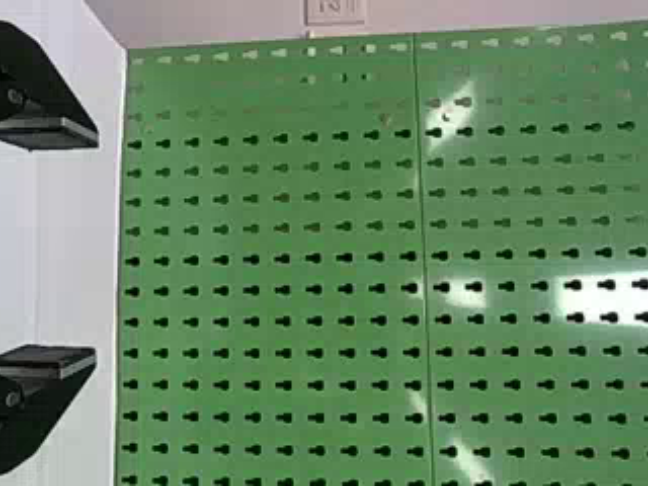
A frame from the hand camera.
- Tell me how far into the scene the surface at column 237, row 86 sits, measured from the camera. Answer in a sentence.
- The surface at column 237, row 86 appears at a camera distance of 73.3 centimetres.
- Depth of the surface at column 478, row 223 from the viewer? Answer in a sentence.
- From where the picture was taken, the surface at column 478, row 223 is about 71.6 centimetres away.
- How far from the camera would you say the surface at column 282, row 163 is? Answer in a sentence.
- The distance between the lens and the surface at column 282, row 163 is 72.0 centimetres.
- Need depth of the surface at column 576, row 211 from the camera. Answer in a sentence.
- In this image, the depth of the surface at column 576, row 211 is roughly 72.0 centimetres.
